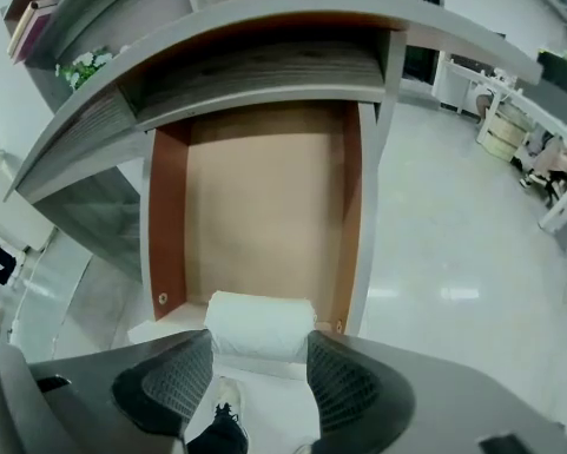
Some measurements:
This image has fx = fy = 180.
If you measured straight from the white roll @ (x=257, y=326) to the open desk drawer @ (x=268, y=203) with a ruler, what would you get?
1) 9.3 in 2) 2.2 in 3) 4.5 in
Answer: 3
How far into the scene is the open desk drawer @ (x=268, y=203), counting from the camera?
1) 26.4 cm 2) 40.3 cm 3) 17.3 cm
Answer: 3
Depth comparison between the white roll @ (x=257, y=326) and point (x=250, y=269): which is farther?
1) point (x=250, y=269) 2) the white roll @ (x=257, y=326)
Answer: 1
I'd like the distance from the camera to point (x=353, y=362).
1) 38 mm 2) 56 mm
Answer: 2
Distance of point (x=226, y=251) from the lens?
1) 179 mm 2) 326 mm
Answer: 1
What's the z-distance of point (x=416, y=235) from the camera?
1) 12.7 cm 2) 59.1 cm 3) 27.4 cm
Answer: 2
